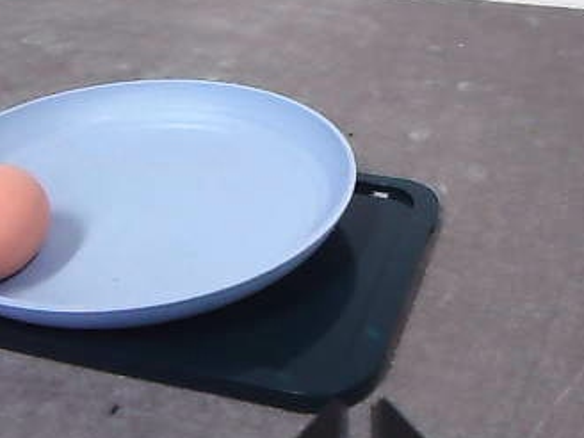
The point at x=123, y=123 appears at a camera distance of 0.450 meters.
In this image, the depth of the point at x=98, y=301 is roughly 0.335 meters.
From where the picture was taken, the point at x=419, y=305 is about 0.339 meters away.
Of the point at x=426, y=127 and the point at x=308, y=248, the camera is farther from the point at x=426, y=127.
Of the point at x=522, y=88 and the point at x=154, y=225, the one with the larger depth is the point at x=522, y=88.
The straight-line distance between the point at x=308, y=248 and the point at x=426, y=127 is 0.194 meters.
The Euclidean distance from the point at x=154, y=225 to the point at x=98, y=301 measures 0.057 meters.
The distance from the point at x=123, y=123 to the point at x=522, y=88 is 0.264 meters.
